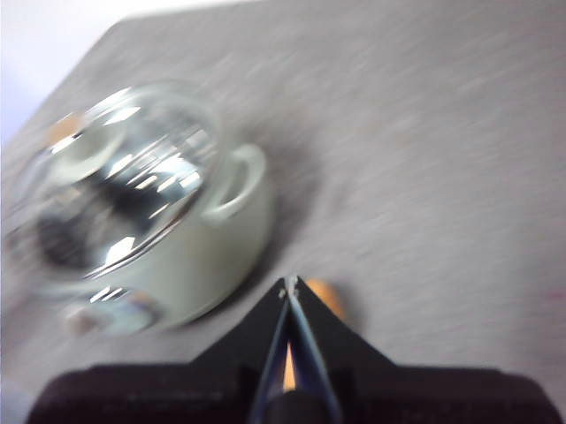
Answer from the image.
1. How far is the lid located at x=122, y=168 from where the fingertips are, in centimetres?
37.4 centimetres
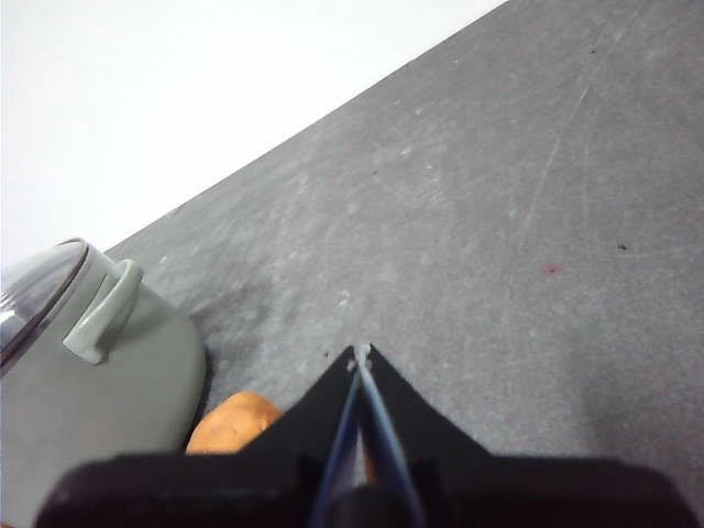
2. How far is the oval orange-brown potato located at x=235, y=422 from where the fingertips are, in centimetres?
15.2 centimetres
